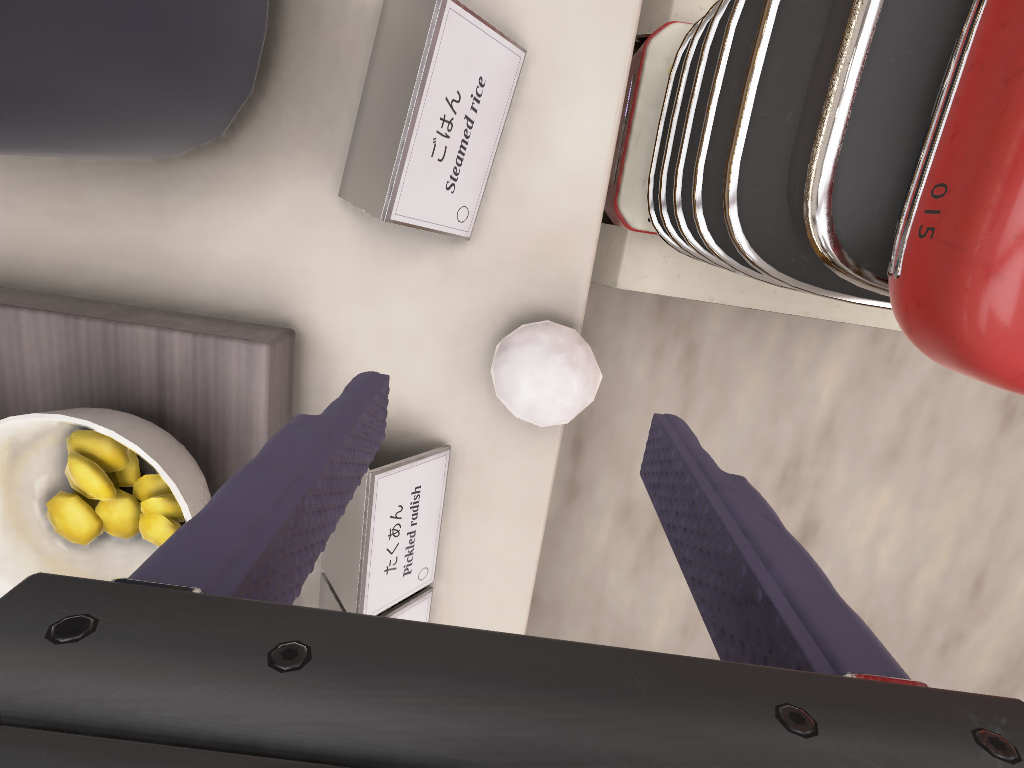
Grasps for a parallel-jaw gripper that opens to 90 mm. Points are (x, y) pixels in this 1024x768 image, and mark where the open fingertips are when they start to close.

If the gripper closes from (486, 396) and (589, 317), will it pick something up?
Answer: Yes

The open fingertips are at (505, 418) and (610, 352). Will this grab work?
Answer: Yes

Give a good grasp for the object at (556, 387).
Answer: [[476, 376], [616, 356]]

